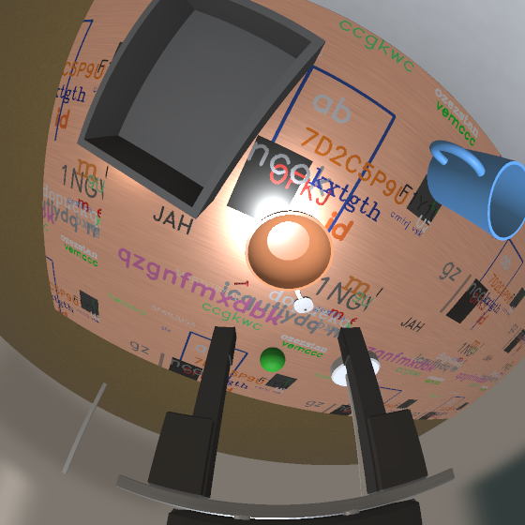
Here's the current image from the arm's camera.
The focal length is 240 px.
Which way should you move, and how far in each direction, so you point directly at the mug? Answer in a sentence. -> The lateral and vertical move bringing the gripper in line with the mug is 16.7 cm to the right and 9.2 cm up.
How far would my fingertips travel in a straight line to get to the key? Answer in a sentence. -> The distance separating the key from the fingertips is 17.7 cm.
lateral/vertical alignment correction for point <50, 204>
Answer in a sentence. -> In the plane at right angles to the fingers, the tool must move to align with point <50, 204> by 35.4 cm to the left and 5.1 cm up.
Say whether I should move up or down, in my camera's view, to point at the ball. Answer in a sentence. -> In the camera picture, the jaws need to travel toward the ball by going down.
Teleop check — nudging the hand 9 cm forward, would it still be short of the bin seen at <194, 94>? Write 1 for yes and 0 for no. -> 1
Before grasping the bin, what lateral and vertical alignment move is needed? Answer in a sentence. -> The gripper is lined up with the bin once it moves 9.1 cm to the left and 15.4 cm up.
Required end-effector translation to point <455, 189>? Answer in a sentence. -> For the jaws to reach point <455, 189>, they need to travel 16.9 cm to the right, 8.0 cm up and 9.5 cm forward.
